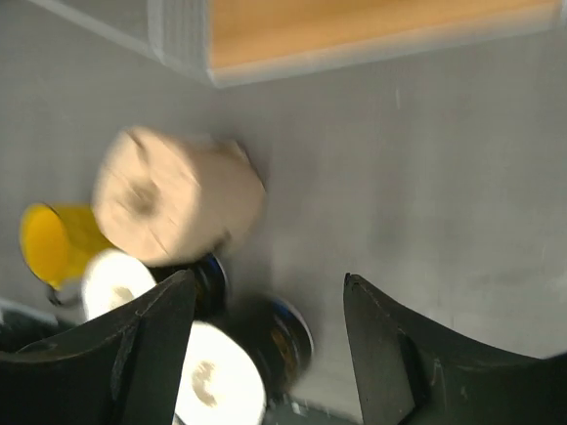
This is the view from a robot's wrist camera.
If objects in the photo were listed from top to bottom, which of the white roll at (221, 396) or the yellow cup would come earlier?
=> The yellow cup.
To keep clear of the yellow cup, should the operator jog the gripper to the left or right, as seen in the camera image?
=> Right.
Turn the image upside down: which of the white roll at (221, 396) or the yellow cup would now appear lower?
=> The yellow cup.
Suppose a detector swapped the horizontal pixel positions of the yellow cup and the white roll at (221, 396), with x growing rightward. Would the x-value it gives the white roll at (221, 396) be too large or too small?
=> Too small.
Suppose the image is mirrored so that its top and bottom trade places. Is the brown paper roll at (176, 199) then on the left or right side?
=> Left.
